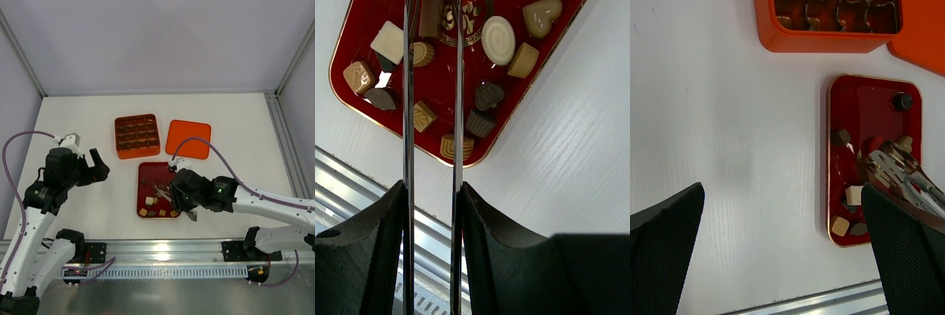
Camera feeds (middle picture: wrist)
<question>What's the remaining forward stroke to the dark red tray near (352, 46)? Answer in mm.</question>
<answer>151 millimeters.</answer>
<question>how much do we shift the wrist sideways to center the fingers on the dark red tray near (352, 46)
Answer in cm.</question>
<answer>7.8 centimeters left.</answer>
